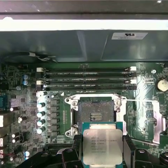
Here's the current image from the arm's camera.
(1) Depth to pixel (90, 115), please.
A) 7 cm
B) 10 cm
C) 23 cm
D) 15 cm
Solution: C
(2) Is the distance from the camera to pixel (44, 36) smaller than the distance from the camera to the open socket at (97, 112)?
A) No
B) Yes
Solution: B
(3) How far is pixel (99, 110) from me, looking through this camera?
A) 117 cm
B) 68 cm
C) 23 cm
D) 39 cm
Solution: C
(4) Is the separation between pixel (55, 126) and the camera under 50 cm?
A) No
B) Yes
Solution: B
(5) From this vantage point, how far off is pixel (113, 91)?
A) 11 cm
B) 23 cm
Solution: B
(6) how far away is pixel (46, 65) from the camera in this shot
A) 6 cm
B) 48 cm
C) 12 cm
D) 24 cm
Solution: D
